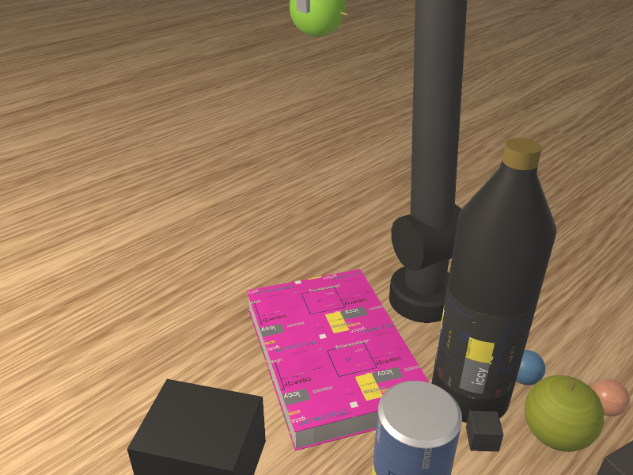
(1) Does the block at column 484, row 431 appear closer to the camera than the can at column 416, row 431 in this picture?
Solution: No
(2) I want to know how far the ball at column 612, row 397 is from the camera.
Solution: ~25.6 in
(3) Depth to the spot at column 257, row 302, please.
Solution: ~30.7 in
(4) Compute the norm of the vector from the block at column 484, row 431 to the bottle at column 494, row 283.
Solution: ~6.6 in
